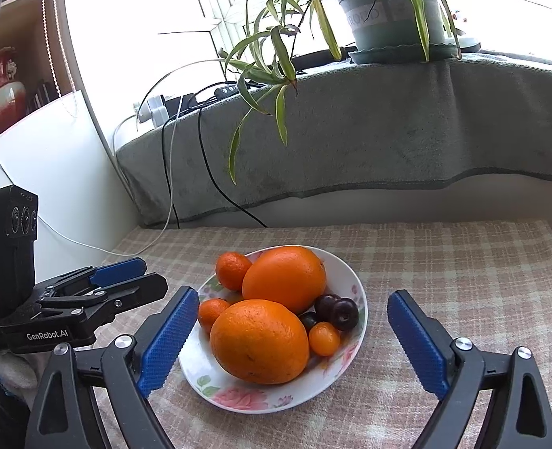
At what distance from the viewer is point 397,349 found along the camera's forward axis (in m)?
0.169

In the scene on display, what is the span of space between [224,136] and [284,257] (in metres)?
0.231

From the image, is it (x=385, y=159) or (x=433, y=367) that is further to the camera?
(x=385, y=159)

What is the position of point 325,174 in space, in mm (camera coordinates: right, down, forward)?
(66, -67, 330)

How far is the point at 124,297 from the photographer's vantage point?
13.0 centimetres

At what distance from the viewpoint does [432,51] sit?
17.4 centimetres

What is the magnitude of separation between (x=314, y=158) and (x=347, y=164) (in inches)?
1.78

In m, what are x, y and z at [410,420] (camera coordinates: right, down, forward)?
(0.092, 0.139, 0.115)

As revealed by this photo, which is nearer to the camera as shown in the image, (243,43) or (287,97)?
(243,43)

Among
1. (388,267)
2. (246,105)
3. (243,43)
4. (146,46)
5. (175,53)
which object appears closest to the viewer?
(243,43)

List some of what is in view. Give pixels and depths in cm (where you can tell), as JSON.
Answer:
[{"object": "red vase", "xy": [1, 92]}, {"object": "plate", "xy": [346, 278], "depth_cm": 21.4}, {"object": "table", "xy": [471, 290], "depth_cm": 17.7}, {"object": "potted spider plant", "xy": [394, 15]}]

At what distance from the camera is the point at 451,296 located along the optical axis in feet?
0.600

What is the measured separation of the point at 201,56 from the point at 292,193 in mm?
869

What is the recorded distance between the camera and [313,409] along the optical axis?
152mm

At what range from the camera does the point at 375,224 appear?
0.307 meters

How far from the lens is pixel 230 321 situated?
155 millimetres

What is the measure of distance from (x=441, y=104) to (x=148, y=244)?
0.549 meters

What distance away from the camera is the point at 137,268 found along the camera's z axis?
21.1 centimetres
